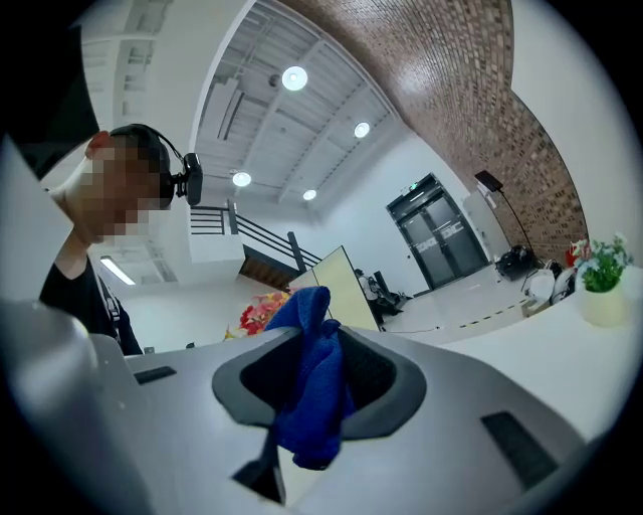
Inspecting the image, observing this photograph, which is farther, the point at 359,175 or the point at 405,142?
the point at 359,175

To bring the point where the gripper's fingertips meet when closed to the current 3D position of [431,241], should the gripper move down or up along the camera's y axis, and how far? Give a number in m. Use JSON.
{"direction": "up", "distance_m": 0.420}

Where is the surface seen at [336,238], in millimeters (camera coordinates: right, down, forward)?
(613, -640, 6462)

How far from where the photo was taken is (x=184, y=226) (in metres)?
1.58

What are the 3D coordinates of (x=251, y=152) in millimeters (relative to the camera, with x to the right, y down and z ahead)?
(-2158, -3123, 3927)

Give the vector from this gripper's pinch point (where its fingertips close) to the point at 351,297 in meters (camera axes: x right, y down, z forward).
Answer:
(0.475, 0.641, 2.241)

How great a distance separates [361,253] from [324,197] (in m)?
3.15

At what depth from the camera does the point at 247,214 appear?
5.06 meters

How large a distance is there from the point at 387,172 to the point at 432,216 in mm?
2169

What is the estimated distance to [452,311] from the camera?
215.1 centimetres

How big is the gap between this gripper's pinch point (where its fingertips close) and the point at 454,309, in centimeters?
332.9

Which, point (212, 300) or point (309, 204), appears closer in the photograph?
point (212, 300)

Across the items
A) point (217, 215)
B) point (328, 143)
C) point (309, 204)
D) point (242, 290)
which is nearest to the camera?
point (217, 215)

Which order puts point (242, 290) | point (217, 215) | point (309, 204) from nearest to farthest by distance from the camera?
point (217, 215) < point (242, 290) < point (309, 204)

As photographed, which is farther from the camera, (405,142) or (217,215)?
(405,142)

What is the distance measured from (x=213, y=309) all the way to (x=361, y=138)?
7.48 m

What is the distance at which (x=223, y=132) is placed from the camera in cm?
307.0

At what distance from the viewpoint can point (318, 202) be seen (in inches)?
276.28

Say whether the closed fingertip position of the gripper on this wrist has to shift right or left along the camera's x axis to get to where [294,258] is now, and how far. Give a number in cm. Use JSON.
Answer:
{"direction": "left", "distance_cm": 72.2}

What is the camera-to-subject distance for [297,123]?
3787mm

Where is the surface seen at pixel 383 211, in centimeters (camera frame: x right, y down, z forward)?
(215.4, -147.3, 500.7)

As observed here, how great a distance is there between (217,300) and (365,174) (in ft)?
20.94

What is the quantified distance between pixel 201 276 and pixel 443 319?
4.94 meters

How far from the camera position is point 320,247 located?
21.318ft

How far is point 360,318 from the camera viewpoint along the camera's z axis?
224.6 centimetres

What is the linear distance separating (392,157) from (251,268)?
5.78 meters

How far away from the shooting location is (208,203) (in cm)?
429.5
